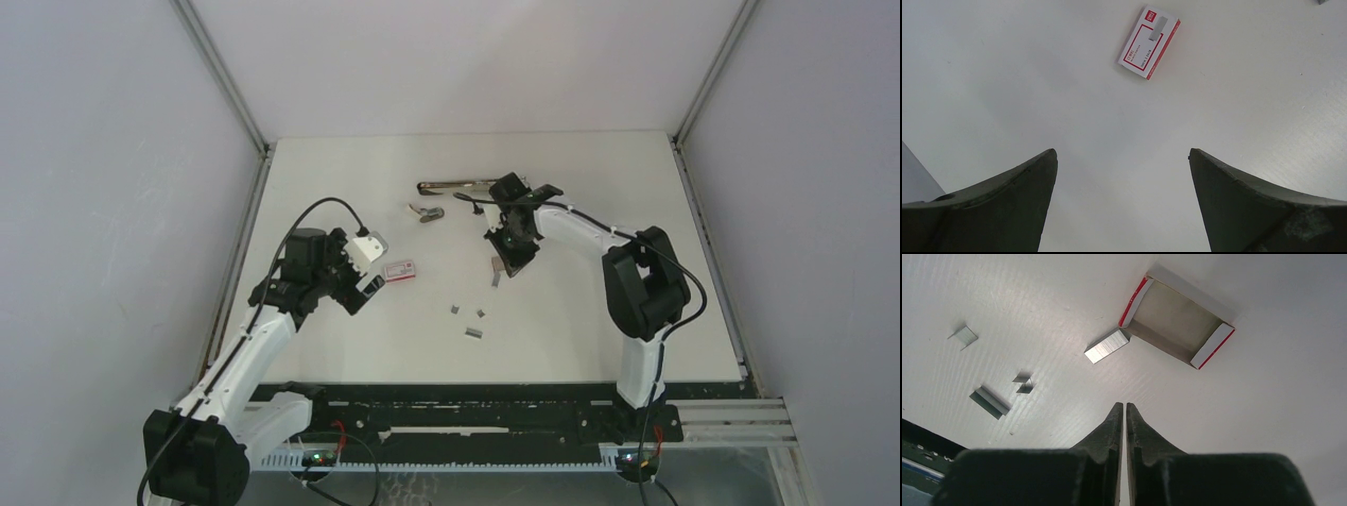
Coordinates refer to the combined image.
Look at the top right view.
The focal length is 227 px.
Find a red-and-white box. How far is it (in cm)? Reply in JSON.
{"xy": [1148, 42], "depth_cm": 24.1}
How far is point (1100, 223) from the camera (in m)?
0.287
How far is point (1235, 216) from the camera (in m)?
0.089
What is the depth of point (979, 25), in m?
0.313
